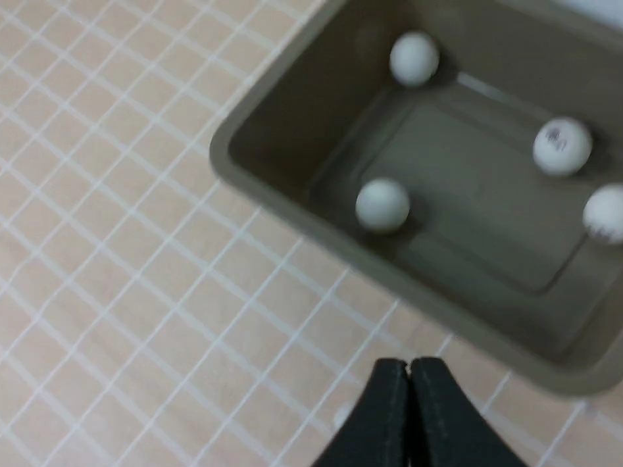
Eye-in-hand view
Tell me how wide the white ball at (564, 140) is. Just about 3.8 centimetres.
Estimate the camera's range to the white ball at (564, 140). 41.7 centimetres or so.
